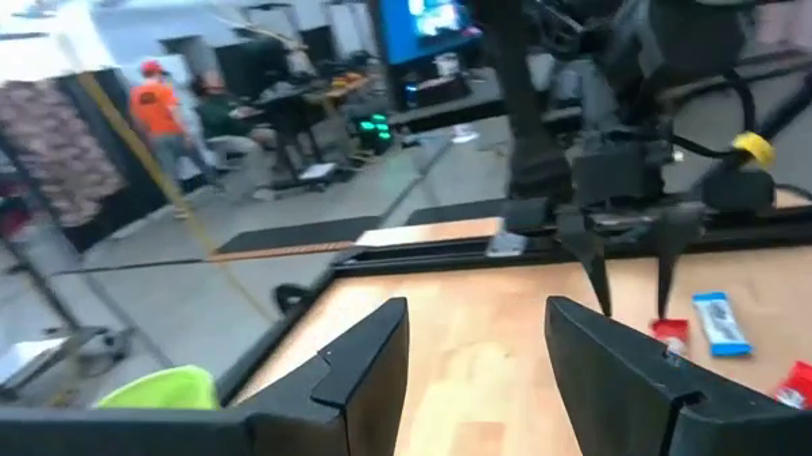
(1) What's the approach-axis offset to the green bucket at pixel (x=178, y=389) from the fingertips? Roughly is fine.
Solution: About 10 in, forward only.
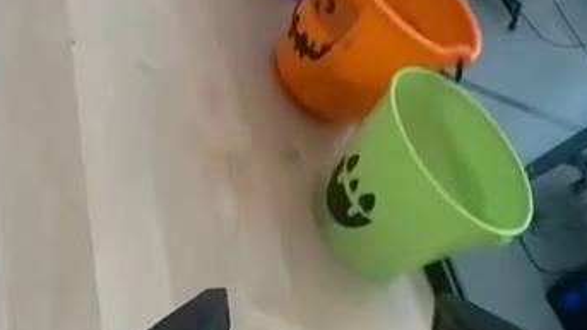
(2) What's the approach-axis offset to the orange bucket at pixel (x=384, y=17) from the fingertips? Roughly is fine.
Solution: About 13 in, forward only.
